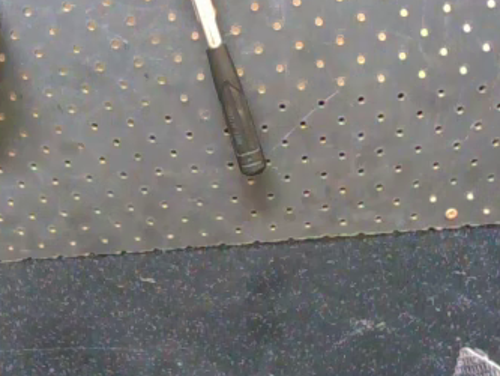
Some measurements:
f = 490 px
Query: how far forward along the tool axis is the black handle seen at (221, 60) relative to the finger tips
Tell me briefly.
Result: Estimated 0.24 m.
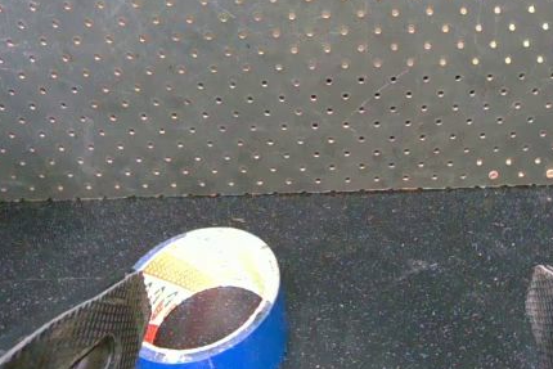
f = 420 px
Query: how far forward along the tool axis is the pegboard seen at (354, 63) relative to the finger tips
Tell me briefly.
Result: Estimated 0.25 m.
